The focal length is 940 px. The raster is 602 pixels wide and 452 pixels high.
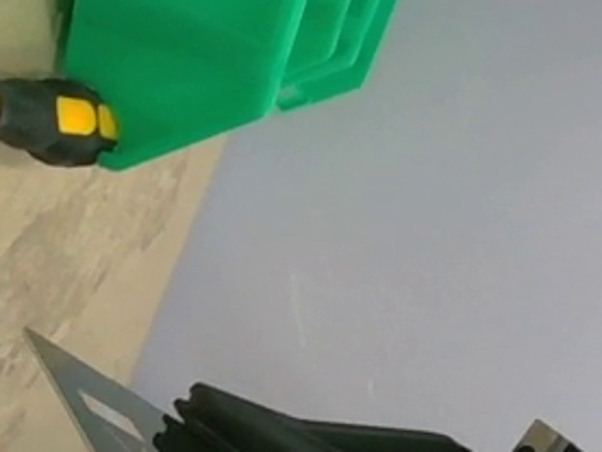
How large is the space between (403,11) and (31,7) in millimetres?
462

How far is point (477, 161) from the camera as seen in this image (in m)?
0.722

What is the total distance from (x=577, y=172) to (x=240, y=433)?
0.588 m

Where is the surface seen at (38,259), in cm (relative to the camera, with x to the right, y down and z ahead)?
(-11.5, 1.5, 41.1)

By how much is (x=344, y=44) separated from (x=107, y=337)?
228mm

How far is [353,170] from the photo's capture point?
2.399 feet

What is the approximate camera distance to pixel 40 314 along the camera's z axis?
0.441 metres

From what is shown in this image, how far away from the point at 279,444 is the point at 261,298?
554 millimetres

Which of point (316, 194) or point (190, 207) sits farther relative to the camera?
point (316, 194)

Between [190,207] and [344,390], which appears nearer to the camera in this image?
[190,207]

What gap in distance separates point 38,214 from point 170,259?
0.273 m

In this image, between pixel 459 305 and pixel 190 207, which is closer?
pixel 190 207

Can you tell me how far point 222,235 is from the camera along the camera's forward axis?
735mm

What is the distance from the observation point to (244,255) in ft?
2.402

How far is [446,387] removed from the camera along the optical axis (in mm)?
706

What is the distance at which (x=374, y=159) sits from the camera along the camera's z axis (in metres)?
0.730

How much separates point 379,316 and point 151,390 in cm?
18.7

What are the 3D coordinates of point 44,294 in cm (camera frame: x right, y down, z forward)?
(-11.9, 3.2, 43.5)

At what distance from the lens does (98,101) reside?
1.120ft

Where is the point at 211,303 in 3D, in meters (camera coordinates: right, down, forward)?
(-0.069, 0.061, 0.730)

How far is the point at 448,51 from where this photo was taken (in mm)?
733
